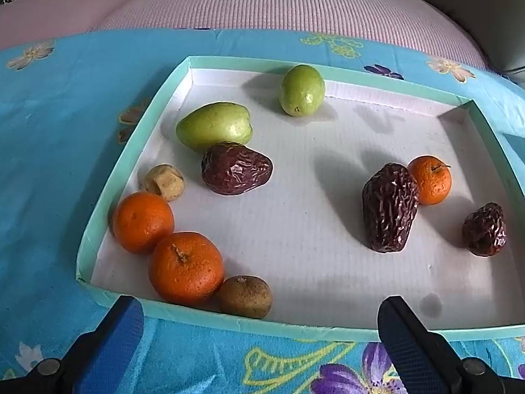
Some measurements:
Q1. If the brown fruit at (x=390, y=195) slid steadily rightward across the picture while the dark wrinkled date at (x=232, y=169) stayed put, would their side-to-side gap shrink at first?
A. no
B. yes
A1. A.

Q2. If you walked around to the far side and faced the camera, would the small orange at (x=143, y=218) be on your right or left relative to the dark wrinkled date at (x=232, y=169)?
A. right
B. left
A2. A.

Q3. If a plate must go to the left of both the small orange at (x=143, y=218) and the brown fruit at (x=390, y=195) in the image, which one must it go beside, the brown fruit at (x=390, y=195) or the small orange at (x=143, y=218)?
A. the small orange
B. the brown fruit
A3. A.

